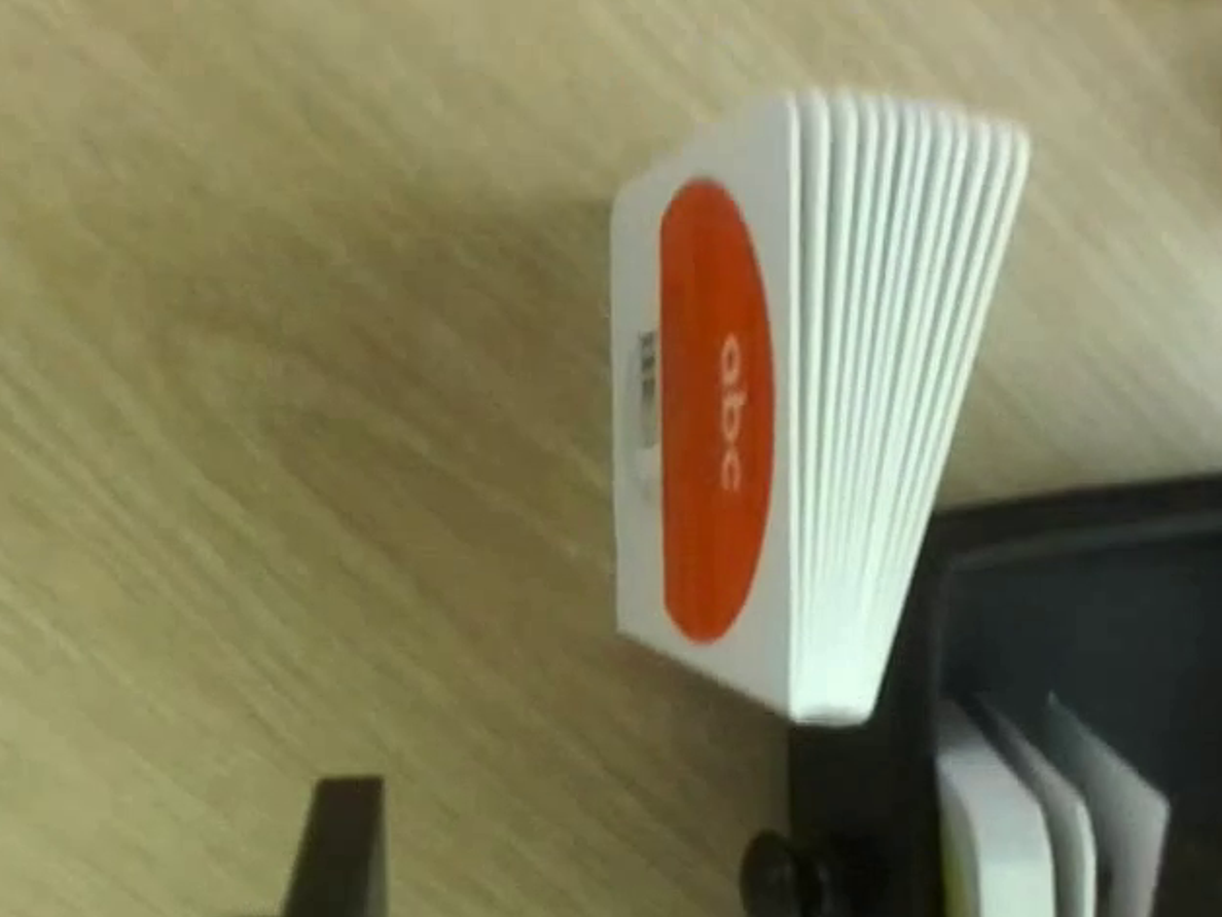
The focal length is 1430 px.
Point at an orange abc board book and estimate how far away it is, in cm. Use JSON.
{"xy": [804, 240], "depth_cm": 20.8}
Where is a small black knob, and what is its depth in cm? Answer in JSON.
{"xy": [789, 882], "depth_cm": 30.3}
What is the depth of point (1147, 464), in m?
0.331
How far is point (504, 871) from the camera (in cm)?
31.4
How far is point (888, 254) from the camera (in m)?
0.207
